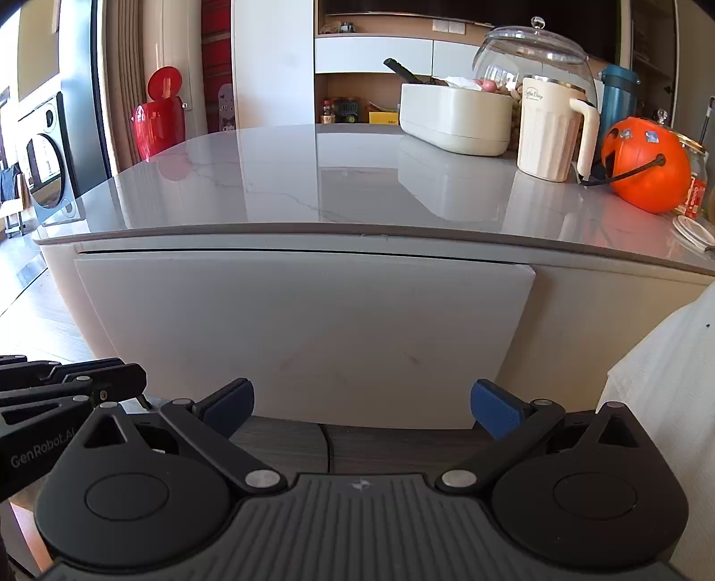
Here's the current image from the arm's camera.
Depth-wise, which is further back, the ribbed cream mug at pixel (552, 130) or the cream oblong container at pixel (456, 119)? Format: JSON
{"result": "cream oblong container"}
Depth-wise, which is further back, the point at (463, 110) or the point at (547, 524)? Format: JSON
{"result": "point at (463, 110)"}
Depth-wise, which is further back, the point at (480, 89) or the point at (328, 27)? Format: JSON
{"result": "point at (328, 27)"}
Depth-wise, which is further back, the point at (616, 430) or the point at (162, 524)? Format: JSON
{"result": "point at (616, 430)"}
